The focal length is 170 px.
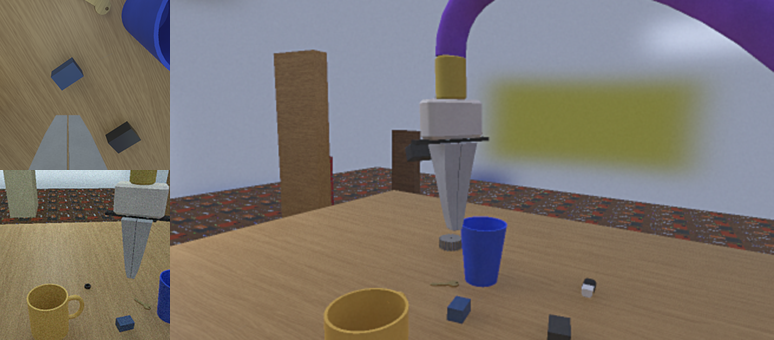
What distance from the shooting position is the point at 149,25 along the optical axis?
0.124 meters

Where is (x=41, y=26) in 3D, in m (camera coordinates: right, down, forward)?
(-0.054, -0.072, 0.204)

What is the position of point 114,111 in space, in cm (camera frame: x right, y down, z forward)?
(4.4, 4.0, 27.5)

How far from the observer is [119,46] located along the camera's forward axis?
0.751 ft

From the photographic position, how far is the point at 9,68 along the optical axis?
0.222m

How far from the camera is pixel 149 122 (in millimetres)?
292

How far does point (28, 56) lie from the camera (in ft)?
0.716

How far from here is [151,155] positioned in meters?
0.327

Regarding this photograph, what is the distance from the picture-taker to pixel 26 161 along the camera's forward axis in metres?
0.302

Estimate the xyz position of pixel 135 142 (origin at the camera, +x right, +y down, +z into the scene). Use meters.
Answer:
(0.076, 0.088, 0.284)

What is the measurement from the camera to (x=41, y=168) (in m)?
0.071

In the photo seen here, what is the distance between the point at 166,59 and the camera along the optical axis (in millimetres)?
153

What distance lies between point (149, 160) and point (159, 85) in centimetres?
15.0
